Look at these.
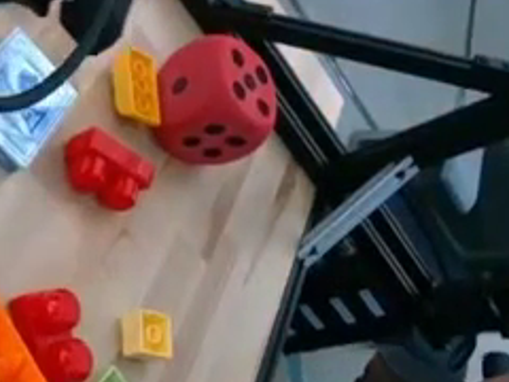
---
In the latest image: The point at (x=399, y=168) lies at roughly 75 cm from the camera.
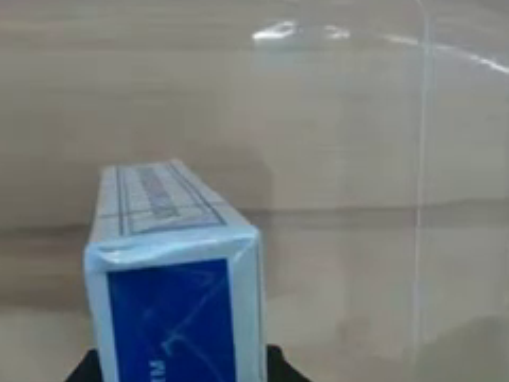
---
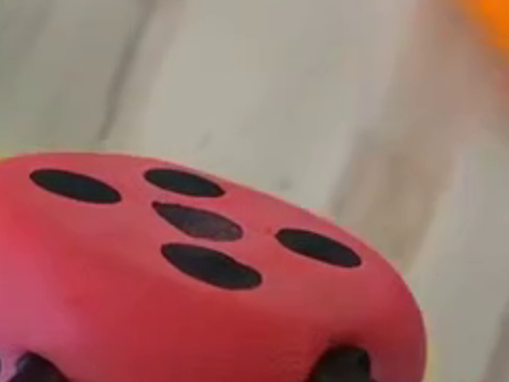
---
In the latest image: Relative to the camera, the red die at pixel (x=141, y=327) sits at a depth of 9 cm.
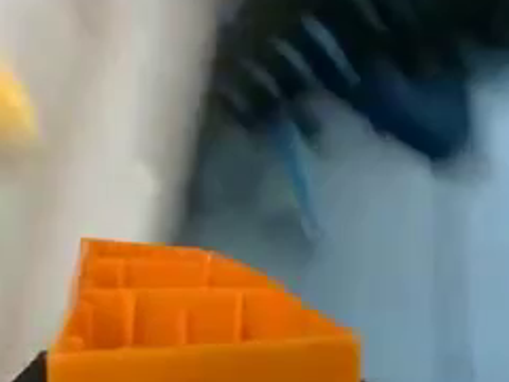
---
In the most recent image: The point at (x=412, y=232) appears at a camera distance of 237 cm.
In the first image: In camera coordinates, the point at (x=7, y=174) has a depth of 45 cm.
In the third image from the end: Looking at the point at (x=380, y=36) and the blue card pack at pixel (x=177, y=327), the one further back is the point at (x=380, y=36).
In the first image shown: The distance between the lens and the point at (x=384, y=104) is 291 cm.
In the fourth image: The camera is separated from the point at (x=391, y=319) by 208 cm.
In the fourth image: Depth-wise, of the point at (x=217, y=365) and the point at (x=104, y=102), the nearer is the point at (x=217, y=365).
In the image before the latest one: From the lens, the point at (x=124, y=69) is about 29 cm away.
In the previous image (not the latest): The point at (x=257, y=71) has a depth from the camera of 30 cm.
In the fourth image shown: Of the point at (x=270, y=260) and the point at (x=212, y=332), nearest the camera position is the point at (x=212, y=332).
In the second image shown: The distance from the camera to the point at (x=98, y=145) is 16 cm.
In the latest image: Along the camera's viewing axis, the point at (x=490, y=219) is 278 cm out.
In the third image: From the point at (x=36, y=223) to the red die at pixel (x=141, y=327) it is 3 cm.
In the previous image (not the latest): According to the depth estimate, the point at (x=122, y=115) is 29 cm from the camera.
